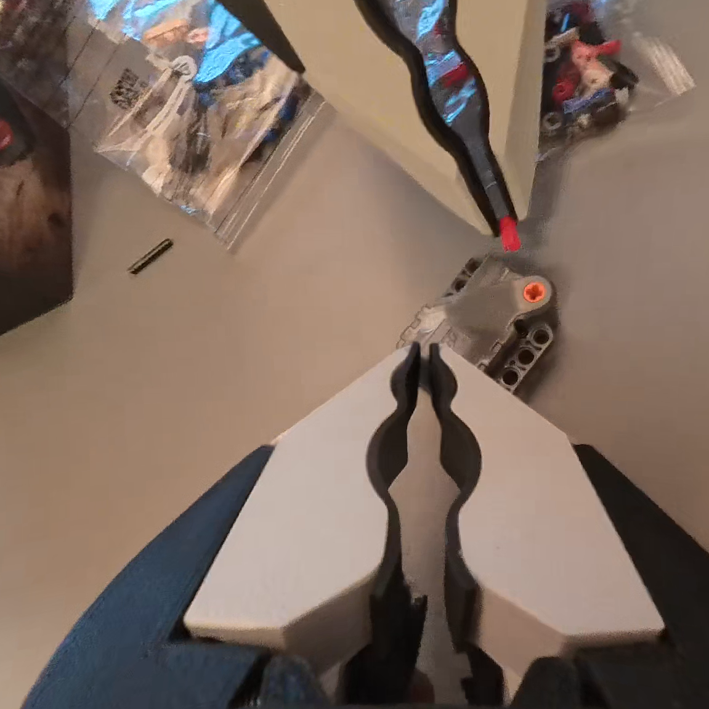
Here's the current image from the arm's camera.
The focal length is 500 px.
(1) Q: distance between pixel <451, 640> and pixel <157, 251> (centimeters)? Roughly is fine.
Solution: 20 centimeters.
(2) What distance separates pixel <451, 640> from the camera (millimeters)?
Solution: 147 millimeters.
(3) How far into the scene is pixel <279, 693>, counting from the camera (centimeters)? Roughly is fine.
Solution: 5 centimeters.
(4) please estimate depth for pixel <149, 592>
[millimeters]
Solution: 70 millimeters.
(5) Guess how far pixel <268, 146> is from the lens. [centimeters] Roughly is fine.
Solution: 24 centimeters.
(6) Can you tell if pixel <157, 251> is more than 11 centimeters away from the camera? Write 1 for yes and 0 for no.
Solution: 1
